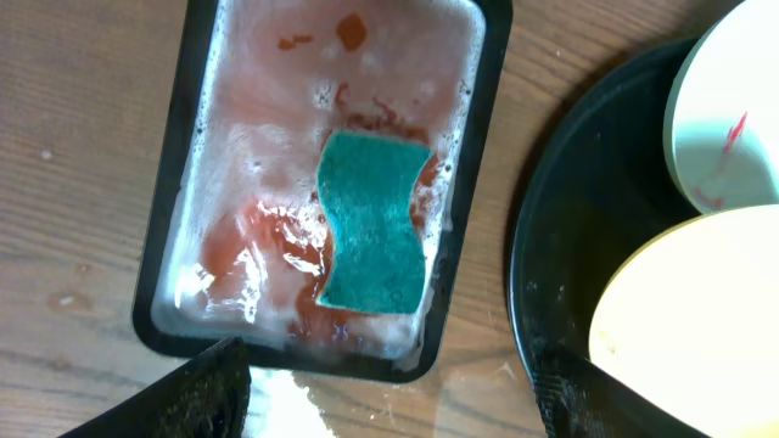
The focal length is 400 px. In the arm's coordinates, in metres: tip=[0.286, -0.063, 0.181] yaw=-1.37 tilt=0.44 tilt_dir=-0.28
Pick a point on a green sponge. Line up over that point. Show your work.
Green sponge: at (371, 225)
Where the gripper would land: (336, 250)
Offset right in the picture ≈ 0.024 m
Offset up in the picture ≈ 0.017 m
Picture right, in the arm's axes = (cos(yaw), sin(yaw)) = (cos(-1.37), sin(-1.37)) = (0.199, -0.980)
Picture up, in the arm's axes = (-sin(yaw), cos(yaw)) = (0.980, 0.199)
Move = offset right × picture right + offset up × picture up = 0.024 × (0.199, -0.980) + 0.017 × (0.980, 0.199) = (0.021, -0.020) m
Target = tip + move = (0.286, -0.063) + (0.021, -0.020) = (0.307, -0.083) m
Distance to move = √(0.021² + (-0.020)²) = 0.029 m
Already lined up (within 0.02 m)? 0.029 ≥ 0.02, so no
